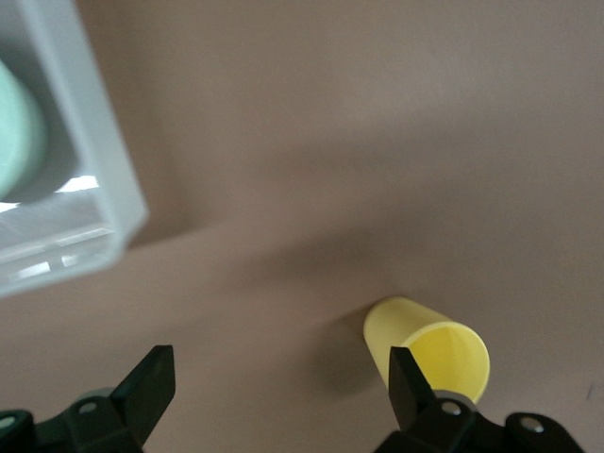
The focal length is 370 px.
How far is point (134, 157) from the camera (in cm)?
27.0
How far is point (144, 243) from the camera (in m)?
0.281
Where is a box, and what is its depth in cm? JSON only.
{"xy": [93, 161], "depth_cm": 19.3}
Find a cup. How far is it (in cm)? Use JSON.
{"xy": [425, 345], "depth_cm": 31.1}
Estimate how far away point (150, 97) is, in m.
0.266
